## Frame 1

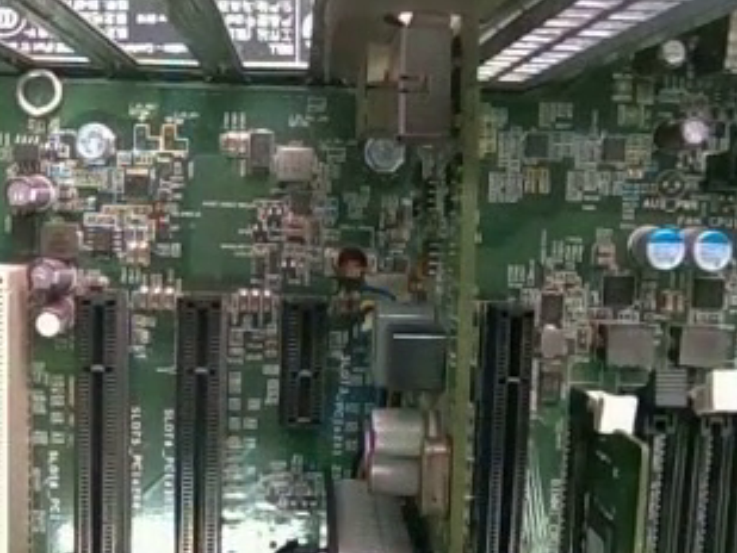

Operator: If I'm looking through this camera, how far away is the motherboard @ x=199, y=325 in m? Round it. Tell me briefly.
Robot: Depth: 0.18 m.
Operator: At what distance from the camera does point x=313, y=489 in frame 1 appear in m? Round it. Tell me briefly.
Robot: It's about 0.19 m away.
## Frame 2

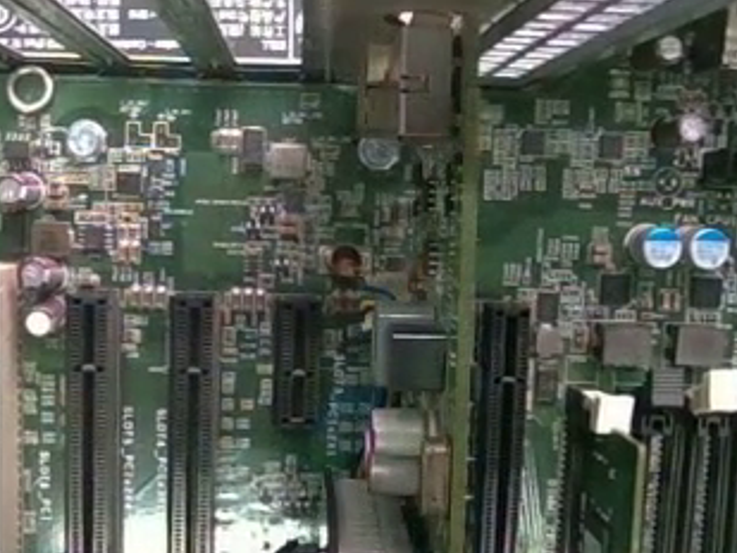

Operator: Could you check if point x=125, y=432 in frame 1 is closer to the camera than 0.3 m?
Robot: Yes
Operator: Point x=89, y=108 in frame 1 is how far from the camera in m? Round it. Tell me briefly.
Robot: I'd estimate 0.19 m.
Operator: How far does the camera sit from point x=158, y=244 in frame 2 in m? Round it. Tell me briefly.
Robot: Its depth is about 0.19 m.
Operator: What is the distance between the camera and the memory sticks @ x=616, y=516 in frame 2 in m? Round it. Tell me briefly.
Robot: 0.17 m, roughly.
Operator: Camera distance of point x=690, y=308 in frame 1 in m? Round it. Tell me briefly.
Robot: The depth is 0.20 m.
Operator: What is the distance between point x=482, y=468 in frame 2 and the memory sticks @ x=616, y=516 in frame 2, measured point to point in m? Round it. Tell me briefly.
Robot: They're about 0.03 m apart.
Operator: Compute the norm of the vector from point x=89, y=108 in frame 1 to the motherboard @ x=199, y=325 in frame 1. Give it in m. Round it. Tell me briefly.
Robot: 0.05 m or so.
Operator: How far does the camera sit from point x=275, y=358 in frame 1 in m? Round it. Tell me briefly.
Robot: 0.19 m.
